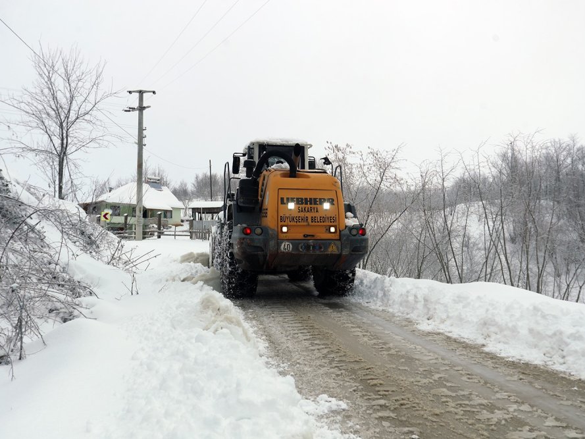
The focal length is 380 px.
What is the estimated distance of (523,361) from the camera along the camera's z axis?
13.0 feet

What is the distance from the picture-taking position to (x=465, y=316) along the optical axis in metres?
5.27

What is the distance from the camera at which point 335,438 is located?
2.55m

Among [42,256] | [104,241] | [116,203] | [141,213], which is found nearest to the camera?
[42,256]

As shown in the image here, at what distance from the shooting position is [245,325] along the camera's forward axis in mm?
5335

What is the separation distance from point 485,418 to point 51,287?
5.01m

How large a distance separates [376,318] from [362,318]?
22 cm

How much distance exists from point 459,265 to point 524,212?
10891 millimetres

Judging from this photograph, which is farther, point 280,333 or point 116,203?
point 116,203

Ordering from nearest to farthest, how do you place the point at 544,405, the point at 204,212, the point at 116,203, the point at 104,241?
the point at 544,405 < the point at 104,241 < the point at 116,203 < the point at 204,212

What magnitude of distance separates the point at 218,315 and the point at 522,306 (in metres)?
3.89

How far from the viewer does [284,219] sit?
6.73 metres

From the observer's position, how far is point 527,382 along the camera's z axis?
3449mm

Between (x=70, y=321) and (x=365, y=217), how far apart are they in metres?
11.7

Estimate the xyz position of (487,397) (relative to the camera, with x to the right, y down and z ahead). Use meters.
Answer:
(1.62, 1.47, 3.19)

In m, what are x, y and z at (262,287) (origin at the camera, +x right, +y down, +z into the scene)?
(-0.71, 1.61, 9.16)

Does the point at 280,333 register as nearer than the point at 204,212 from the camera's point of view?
Yes

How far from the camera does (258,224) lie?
23.1 ft

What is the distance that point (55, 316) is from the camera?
4.60m

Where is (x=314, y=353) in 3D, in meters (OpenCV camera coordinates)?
(0.25, 1.50, 4.33)

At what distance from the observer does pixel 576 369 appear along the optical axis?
3649 mm

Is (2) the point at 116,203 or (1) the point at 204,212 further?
(1) the point at 204,212

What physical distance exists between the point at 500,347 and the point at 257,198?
4742 millimetres
